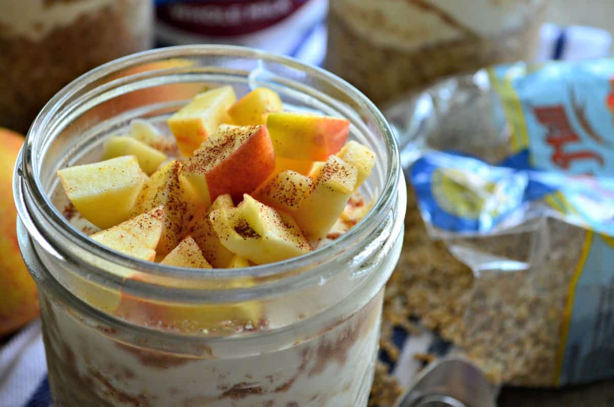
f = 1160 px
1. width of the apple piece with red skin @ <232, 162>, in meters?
0.021 m.
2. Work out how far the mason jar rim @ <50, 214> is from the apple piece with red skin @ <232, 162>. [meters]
0.041 m.
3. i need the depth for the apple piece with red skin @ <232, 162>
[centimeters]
25.7 cm.
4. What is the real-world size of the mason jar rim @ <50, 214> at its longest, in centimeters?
8.1 cm.
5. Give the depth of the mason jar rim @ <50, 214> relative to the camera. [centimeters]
24.3 cm.
